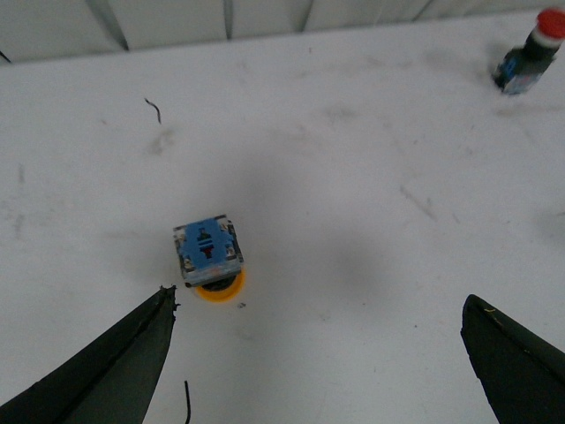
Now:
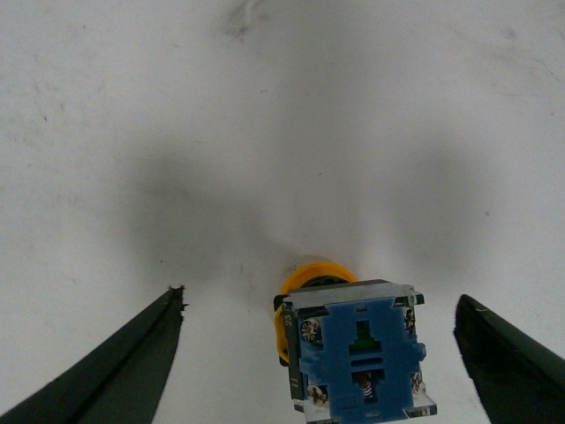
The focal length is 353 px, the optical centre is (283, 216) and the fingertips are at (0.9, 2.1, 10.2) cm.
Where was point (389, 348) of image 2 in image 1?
[214, 235]
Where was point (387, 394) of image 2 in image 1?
[216, 253]
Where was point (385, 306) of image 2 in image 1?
[210, 220]
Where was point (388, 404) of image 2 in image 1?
[216, 257]
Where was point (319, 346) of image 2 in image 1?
[185, 241]
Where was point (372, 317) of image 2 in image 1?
[205, 225]
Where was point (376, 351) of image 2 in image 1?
[209, 238]
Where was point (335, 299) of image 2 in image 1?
[189, 222]
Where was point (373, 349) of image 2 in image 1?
[207, 237]
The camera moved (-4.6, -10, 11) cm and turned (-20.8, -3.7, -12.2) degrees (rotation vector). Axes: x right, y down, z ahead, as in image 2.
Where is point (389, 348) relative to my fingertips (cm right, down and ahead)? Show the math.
Match in image 1: (214, 235)
Lens distortion: small
Corrected for the turn = (214, 235) rotated by (20.8, 3.7, 12.2) degrees = (246, 91)
Disparity in y = 91 − 348 = -257 px
Pixels from centre = 91 − 216 = -125 px
Depth = (focal length × move down − pixels from centre × move ahead) / disparity = (353 × (-10) − (-125) × 11) / (-257) = (-3530 − (-1375)) / (-257) = -2155 / (-257) = 8.4 cm
Right of the camera = (x − centre x) × depth / focal length = (389 − 283) × 8.4 / 353 = 2.5 cm
Down from the camera = (y − centre y) × depth / focal length = (348 − 216) × 8.4 / 353 = 3.1 cm
Offset = (right, down, depth) − fingertips = (2.5, 3.1, 8.4) − (0.9, 2.1, 10.2) = (1.6, 1.0, -1.8) cm
Between the fingers? yes
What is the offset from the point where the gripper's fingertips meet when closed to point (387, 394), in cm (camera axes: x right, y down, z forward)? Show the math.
Match in image 1: (216, 253)
Lens distortion: small
Corrected for the turn = (216, 253) rotated by (20.8, 3.7, 12.2) degrees = (245, 111)
Disparity in y = 111 − 394 = -283 px
Pixels from centre = 111 − 216 = -105 px
Depth = (focal length × move down − pixels from centre × move ahead) / disparity = (353 × (-10) − (-105) × 11) / (-283) = (-3530 − (-1155)) / (-283) = -2375 / (-283) = 8.4 cm
Right of the camera = (x − centre x) × depth / focal length = (387 − 283) × 8.4 / 353 = 2.5 cm
Down from the camera = (y − centre y) × depth / focal length = (394 − 216) × 8.4 / 353 = 4.2 cm
Offset = (right, down, depth) − fingertips = (2.5, 4.2, 8.4) − (0.9, 2.1, 10.2) = (1.6, 2.1, -1.8) cm
Between the fingers? maybe
